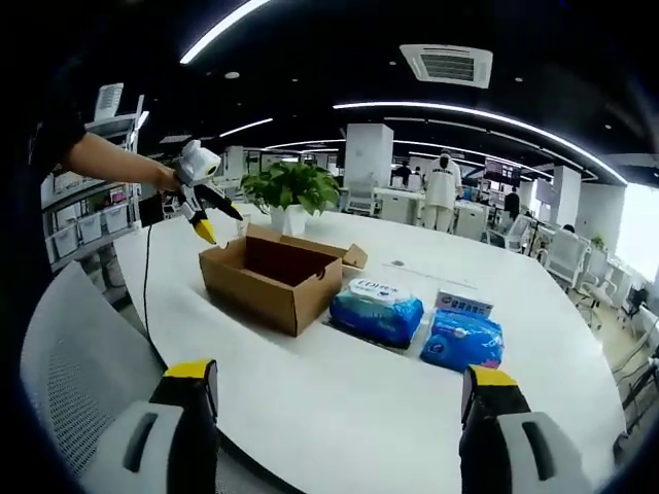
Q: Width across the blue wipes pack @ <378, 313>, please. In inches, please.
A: 3.9 inches.
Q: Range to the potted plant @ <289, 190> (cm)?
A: 71.8 centimeters.
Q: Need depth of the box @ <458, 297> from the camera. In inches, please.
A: 14.2 inches.
